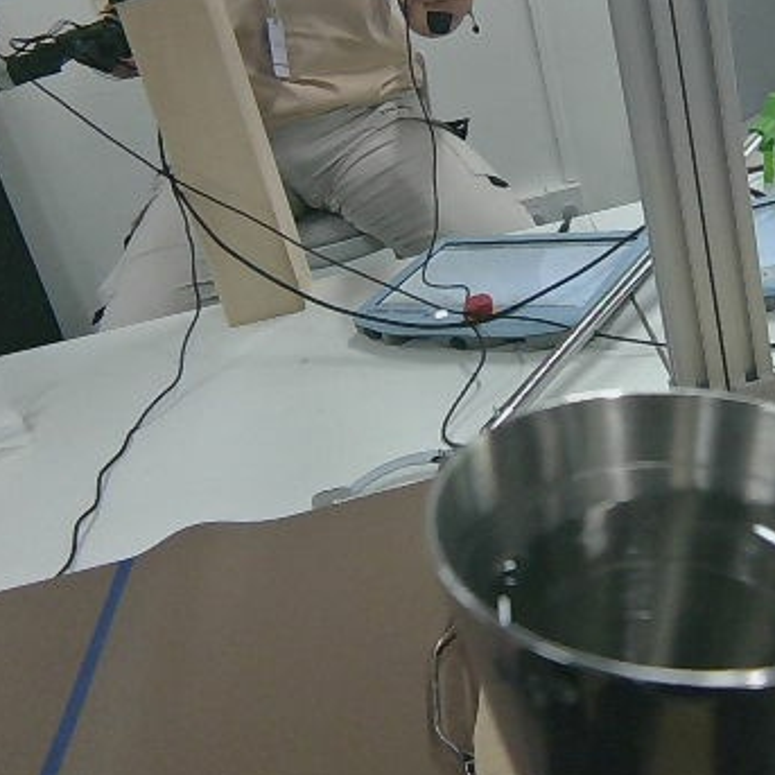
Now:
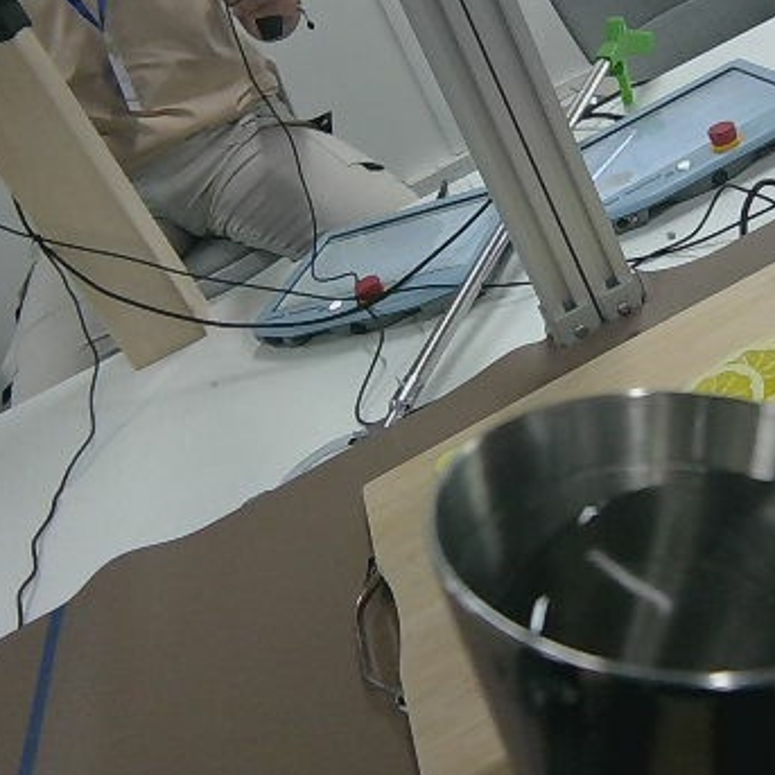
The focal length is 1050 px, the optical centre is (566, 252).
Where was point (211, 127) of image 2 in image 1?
[351, 106]
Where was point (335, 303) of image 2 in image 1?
[441, 313]
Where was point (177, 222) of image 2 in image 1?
[297, 189]
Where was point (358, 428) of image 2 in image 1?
[443, 446]
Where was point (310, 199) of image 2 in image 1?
[437, 200]
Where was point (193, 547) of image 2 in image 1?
[271, 536]
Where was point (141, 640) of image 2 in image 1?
[204, 619]
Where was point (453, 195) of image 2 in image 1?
[576, 232]
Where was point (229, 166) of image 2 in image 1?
[360, 147]
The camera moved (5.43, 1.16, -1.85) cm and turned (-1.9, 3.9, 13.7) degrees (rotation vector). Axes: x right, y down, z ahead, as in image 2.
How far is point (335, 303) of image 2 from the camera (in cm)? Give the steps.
Match in image 1: (441, 313)
Lens distortion: small
Without the rotation = (441, 313) rotated by (1.9, -3.9, -13.7) degrees = (383, 316)
Disparity in x = 383 - 335 = 48 px
Pixels from centre = 383 - 566 = -183 px
Depth = (focal length * move right - pixels from centre * move ahead) / disparity = (1050 * 5.43 - (-183) * (-1.85)) / 48 = (5701.5 - 338.55) / 48 = 5362.95 / 48 = 111.7 cm
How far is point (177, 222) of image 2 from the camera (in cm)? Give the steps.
Match in image 1: (297, 189)
Lens distortion: small
Without the rotation = (297, 189) rotated by (1.9, -3.9, -13.7) degrees = (208, 228)
Disparity in x = 208 - 177 = 31 px
Pixels from centre = 208 - 566 = -358 px
Depth = (focal length * move right - pixels from centre * move ahead) / disparity = (1050 * 5.43 - (-358) * (-1.85)) / 31 = (5701.5 - 662.3) / 31 = 5039.2 / 31 = 162.6 cm
